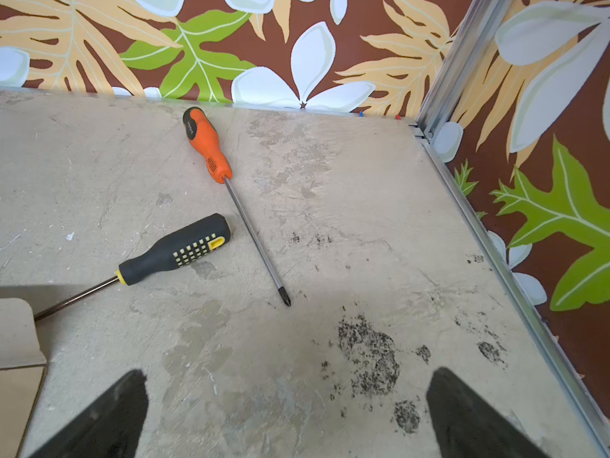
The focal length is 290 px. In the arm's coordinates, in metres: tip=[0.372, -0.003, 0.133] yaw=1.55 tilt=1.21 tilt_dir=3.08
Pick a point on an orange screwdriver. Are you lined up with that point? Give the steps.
Orange screwdriver: at (200, 133)
Spot straight below the gripper: (264, 443)
Offset right in the picture ~ -0.090 m
Offset up in the picture ~ 0.263 m
Picture right, in the arm's axes = (cos(yaw), sin(yaw)) = (cos(1.55), sin(1.55)) = (0.021, 1.000)
Picture up, in the arm's axes = (-sin(yaw), cos(yaw)) = (-1.000, 0.021)
Move = offset right * picture right + offset up * picture up = -0.090 * (0.021, 1.000) + 0.263 * (-1.000, 0.021) = (-0.265, -0.084) m
Target = tip + move = (0.372, -0.003) + (-0.265, -0.084) = (0.107, -0.087) m
Distance to move = sqrt((-0.265)**2 + (-0.084)**2) = 0.278 m
Lined up (within 0.02 m)? 0.278 >= 0.02, so no
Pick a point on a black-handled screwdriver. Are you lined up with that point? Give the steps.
Black-handled screwdriver: at (186, 244)
Spot straight below the gripper: (264, 443)
Offset right in the picture ~ -0.074 m
Offset up in the picture ~ 0.120 m
Picture right, in the arm's axes = (cos(yaw), sin(yaw)) = (cos(1.55), sin(1.55)) = (0.021, 1.000)
Picture up, in the arm's axes = (-sin(yaw), cos(yaw)) = (-1.000, 0.021)
Move = offset right * picture right + offset up * picture up = -0.074 * (0.021, 1.000) + 0.120 * (-1.000, 0.021) = (-0.122, -0.071) m
Target = tip + move = (0.372, -0.003) + (-0.122, -0.071) = (0.250, -0.074) m
Distance to move = sqrt((-0.122)**2 + (-0.071)**2) = 0.141 m
Lined up (within 0.02 m)? 0.141 >= 0.02, so no
